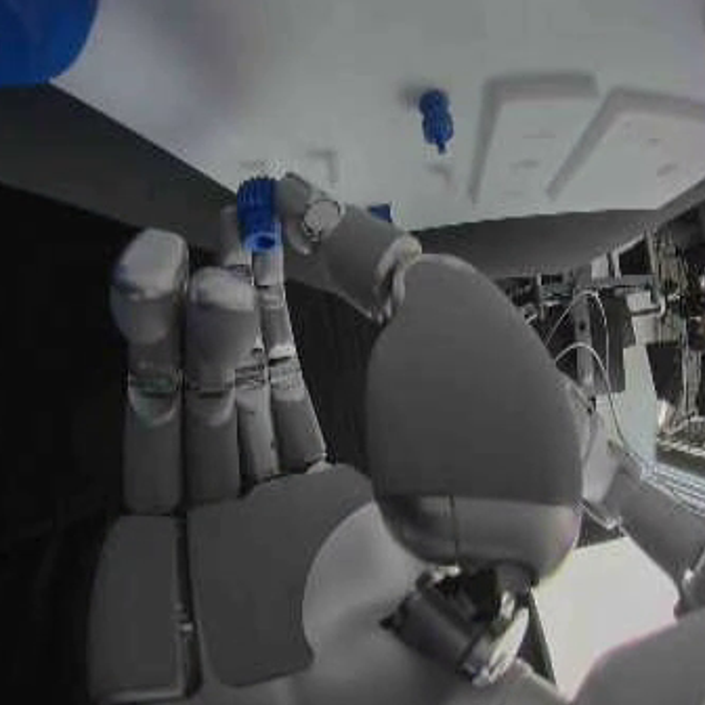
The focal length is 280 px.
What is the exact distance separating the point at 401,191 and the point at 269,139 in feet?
0.342

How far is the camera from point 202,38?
61mm

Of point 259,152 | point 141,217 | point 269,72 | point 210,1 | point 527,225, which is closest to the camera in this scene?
point 210,1

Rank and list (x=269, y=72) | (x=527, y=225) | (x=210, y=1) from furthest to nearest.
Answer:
1. (x=527, y=225)
2. (x=269, y=72)
3. (x=210, y=1)

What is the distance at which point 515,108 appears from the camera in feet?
0.306

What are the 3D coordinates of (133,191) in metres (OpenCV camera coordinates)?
(-0.158, -0.088, 0.150)

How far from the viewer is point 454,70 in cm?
8.4

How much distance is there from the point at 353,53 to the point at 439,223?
191 millimetres

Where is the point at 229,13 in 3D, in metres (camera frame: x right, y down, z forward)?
(-0.037, -0.083, 0.055)

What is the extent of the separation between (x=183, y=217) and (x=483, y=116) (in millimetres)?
231

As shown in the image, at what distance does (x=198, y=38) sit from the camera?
0.198 ft

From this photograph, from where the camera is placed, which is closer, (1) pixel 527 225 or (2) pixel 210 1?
(2) pixel 210 1

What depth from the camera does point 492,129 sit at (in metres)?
0.110

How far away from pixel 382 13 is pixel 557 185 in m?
0.174

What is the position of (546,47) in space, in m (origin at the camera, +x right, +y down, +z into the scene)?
(0.076, -0.087, 0.065)

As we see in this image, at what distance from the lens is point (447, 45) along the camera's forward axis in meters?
0.073

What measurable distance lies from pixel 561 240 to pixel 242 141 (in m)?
0.404

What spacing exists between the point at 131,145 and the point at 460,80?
17.0 centimetres

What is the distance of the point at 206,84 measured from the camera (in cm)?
8.1

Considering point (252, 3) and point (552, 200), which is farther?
point (552, 200)

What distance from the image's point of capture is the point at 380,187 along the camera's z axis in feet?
0.601

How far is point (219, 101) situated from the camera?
0.091 m
